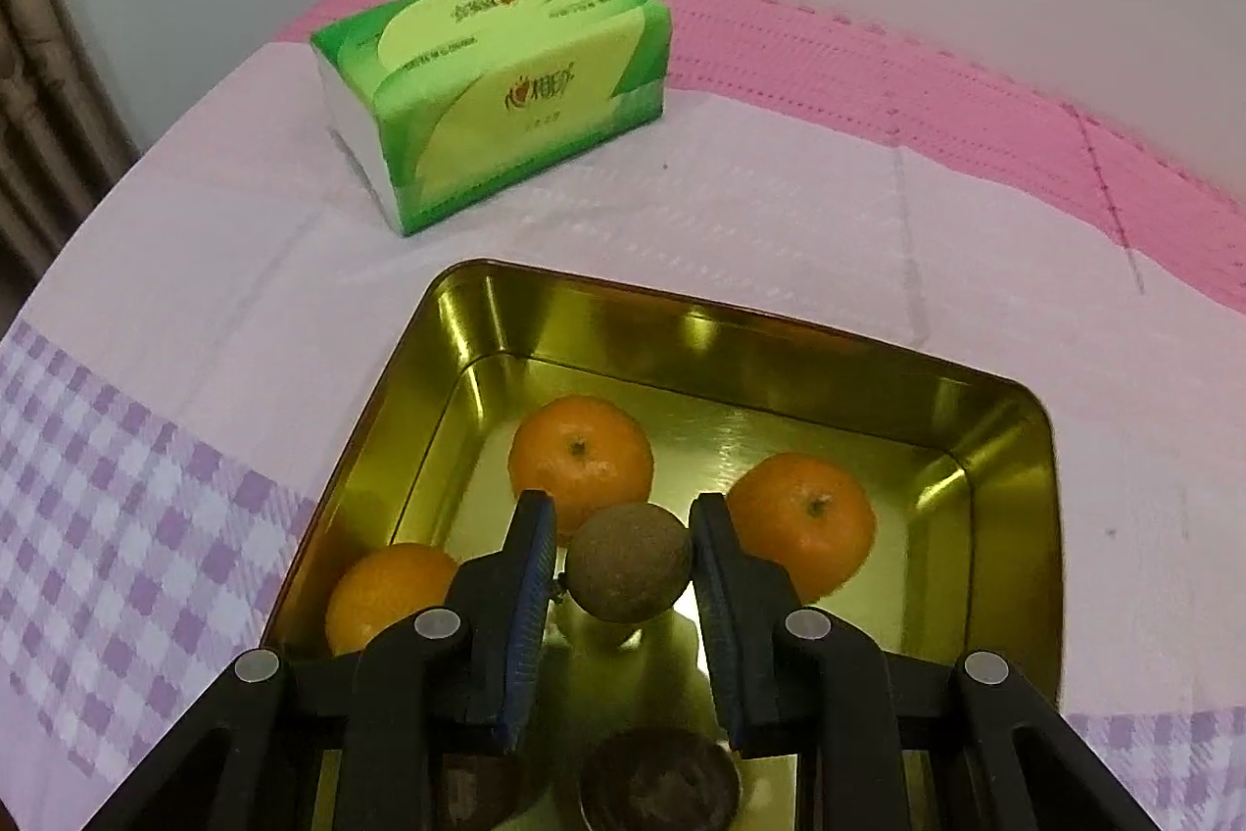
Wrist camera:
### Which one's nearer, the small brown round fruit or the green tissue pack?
the small brown round fruit

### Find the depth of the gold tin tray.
roughly 16.2 centimeters

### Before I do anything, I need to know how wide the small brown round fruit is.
roughly 2.3 centimeters

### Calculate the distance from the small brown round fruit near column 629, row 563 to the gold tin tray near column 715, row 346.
roughly 7.4 centimeters

